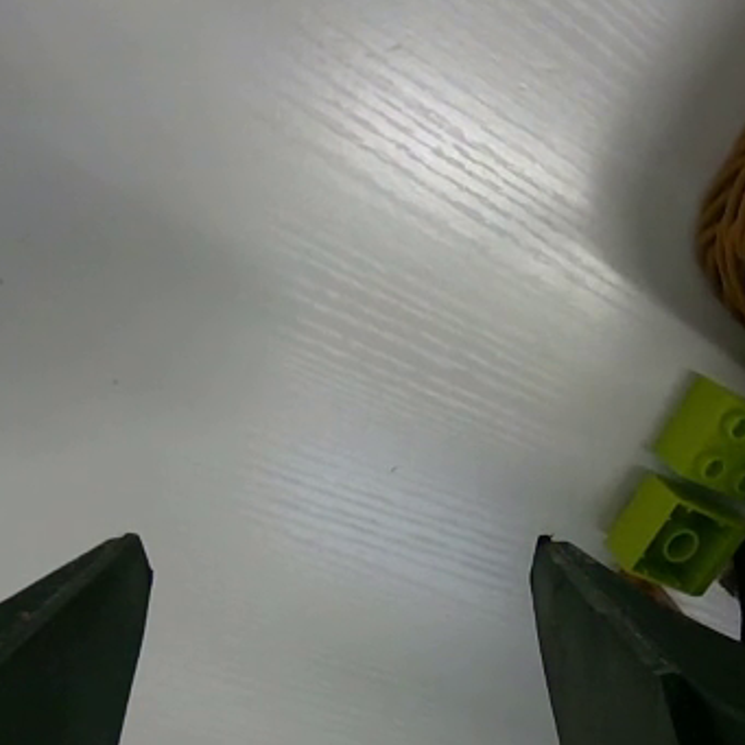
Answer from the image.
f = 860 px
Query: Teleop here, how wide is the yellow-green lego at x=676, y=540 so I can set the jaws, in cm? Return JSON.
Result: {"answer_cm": 4.2}
